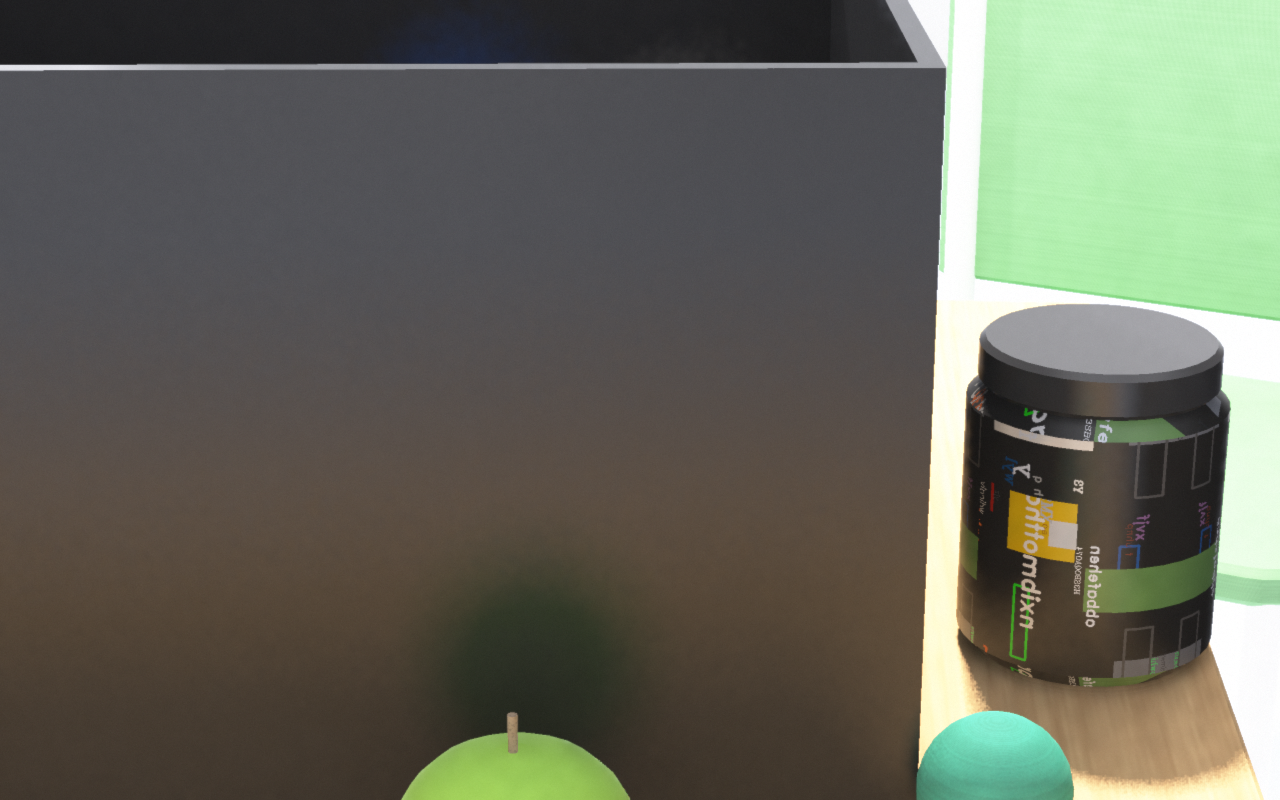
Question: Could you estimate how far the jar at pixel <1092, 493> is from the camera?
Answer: 73.8 cm

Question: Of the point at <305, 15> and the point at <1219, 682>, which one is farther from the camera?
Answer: The point at <305, 15>

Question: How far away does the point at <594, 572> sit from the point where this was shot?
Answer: 64.6 cm

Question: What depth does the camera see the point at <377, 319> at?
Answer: 62.2 cm

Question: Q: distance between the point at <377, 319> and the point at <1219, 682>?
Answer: 31.3 cm

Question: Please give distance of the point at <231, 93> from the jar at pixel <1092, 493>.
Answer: 29.6 cm

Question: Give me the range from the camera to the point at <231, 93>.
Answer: 60.2 cm

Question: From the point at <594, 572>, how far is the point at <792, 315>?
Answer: 8.9 cm

